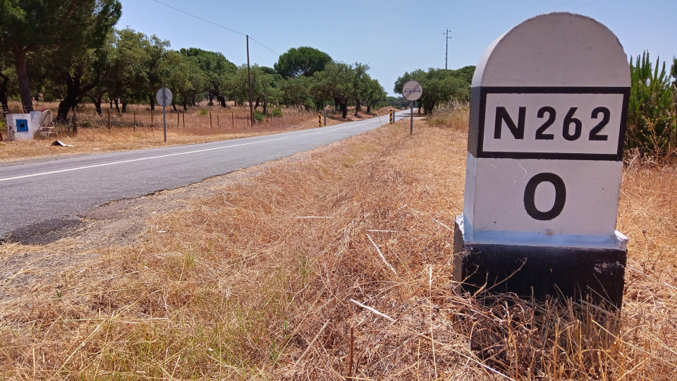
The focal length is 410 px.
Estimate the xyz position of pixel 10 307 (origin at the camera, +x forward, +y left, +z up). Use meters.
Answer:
(2.47, 1.98, -0.70)

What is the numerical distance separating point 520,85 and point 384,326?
1.30m

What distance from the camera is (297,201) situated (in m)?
6.24

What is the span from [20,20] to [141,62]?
11.9m

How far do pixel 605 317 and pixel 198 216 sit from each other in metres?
3.96

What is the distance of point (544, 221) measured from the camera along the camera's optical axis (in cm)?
197

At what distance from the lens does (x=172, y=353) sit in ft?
6.70

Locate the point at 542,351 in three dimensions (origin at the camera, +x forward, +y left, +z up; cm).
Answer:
(162, -81, -64)

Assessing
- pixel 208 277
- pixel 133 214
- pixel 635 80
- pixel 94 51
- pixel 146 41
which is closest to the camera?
pixel 208 277

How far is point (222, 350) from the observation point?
2057 mm

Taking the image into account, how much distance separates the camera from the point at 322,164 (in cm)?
962

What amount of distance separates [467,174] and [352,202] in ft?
8.24

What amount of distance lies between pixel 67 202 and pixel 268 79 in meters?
53.2

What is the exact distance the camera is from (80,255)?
336 centimetres

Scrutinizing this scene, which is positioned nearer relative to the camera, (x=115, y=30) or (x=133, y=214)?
(x=133, y=214)

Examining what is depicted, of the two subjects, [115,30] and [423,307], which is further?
[115,30]

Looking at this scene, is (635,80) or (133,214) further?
(635,80)

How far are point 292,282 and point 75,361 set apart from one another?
1.28m

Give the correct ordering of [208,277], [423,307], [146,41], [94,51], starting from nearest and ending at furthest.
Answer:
1. [423,307]
2. [208,277]
3. [94,51]
4. [146,41]

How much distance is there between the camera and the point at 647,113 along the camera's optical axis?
21.9 feet

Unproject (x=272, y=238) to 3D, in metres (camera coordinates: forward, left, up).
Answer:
(4.20, 0.68, -0.50)

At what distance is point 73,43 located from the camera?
1959 cm

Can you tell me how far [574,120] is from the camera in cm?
190
